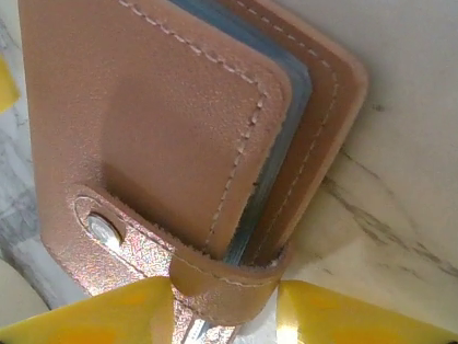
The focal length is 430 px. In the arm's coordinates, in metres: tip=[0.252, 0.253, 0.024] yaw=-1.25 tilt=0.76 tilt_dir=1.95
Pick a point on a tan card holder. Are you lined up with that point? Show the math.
Tan card holder: pixel (159, 113)
Where the gripper would land if lowered straight down: (225, 299)
Error right in the picture ≈ -0.009 m
Error up in the picture ≈ 0.044 m
Picture right, in the arm's axes = (cos(yaw), sin(yaw)) = (cos(-1.25), sin(-1.25)) = (0.315, -0.949)
Picture up, in the arm's axes = (-sin(yaw), cos(yaw)) = (0.949, 0.315)
Move = error right * picture right + error up * picture up = -0.009 * (0.315, -0.949) + 0.044 * (0.949, 0.315) = (0.039, 0.022) m
Target = tip + move = (0.252, 0.253) + (0.039, 0.022) = (0.291, 0.275) m
Distance to move = sqrt(0.039^2 + 0.022^2) = 0.045 m
Lined up (within 0.02 m)? 0.045 >= 0.02, so no
